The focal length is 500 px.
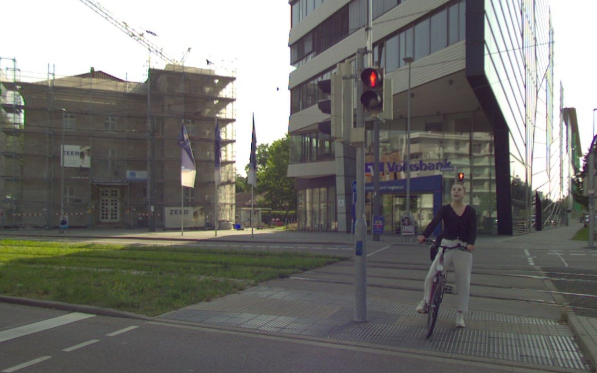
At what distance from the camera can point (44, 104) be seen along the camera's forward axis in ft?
147

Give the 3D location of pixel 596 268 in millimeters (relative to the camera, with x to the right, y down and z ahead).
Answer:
(8342, 2235, 14000)

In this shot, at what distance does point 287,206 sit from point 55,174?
35707mm

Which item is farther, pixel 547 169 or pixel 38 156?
pixel 547 169

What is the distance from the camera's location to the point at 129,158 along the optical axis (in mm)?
47557

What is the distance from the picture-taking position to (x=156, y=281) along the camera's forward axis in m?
10.5

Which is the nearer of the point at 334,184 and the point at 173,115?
the point at 334,184

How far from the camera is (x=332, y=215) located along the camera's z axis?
42.2m

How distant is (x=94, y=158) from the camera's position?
1824 inches

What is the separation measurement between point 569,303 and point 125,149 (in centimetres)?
4349

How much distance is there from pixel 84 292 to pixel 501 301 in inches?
283

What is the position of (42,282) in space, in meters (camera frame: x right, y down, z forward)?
(-5.00, 1.83, 9.52)

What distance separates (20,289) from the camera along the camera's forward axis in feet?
29.6

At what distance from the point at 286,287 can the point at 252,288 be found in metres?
0.71

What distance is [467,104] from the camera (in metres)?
31.3

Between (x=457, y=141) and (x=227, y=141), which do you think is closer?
(x=457, y=141)

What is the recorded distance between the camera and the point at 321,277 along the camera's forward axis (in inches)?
447

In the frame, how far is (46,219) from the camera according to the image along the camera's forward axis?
4290 centimetres

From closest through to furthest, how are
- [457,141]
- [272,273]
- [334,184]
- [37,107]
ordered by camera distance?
[272,273] < [457,141] < [334,184] < [37,107]

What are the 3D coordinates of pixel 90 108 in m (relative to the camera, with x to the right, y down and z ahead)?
(-18.86, -6.90, 45.08)

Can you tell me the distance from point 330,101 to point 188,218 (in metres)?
37.4

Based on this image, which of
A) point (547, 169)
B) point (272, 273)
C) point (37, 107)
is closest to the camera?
point (272, 273)

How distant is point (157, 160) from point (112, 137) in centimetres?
549
